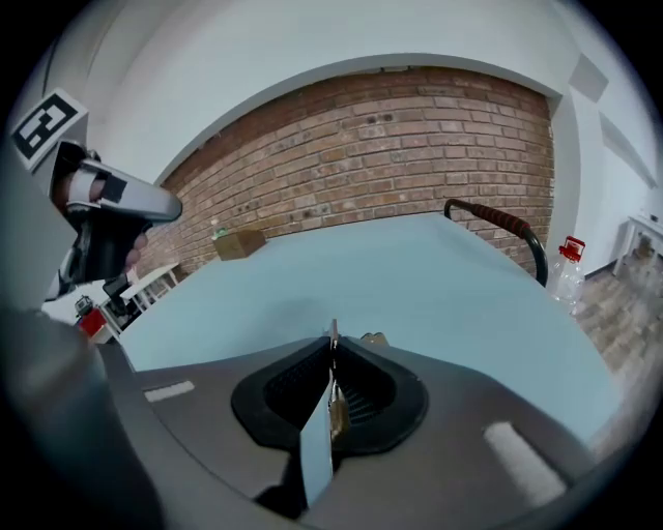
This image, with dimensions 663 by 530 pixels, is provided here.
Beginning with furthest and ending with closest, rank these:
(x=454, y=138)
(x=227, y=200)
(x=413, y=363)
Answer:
(x=227, y=200) → (x=454, y=138) → (x=413, y=363)

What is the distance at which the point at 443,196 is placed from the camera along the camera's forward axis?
58.9cm

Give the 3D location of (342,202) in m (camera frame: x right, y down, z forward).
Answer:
(0.044, -0.281, 0.696)

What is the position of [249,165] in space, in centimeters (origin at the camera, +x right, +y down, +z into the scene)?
(-43.2, -50.5, 67.4)

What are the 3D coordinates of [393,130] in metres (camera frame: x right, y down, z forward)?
(0.250, -0.547, 0.511)

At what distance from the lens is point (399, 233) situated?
1.616 feet

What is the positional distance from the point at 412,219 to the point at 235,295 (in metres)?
0.681

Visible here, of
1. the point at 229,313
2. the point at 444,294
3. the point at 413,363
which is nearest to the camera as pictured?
the point at 413,363

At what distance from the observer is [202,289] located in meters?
0.461

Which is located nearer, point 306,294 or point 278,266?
point 306,294

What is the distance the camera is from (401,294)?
257 millimetres

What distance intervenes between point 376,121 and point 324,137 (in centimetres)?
22.9

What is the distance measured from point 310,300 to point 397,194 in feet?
1.975

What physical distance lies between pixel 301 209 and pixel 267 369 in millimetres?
764

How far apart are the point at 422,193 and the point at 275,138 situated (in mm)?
723

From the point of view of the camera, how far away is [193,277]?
598 mm

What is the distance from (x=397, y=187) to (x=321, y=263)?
1.618ft

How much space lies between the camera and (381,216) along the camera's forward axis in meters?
0.693

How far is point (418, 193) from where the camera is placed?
61.0 cm

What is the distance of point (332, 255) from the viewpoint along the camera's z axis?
46.3cm

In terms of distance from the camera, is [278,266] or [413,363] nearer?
[413,363]

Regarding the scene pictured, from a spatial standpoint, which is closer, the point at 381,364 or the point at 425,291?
the point at 381,364

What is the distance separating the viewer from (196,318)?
1.045ft
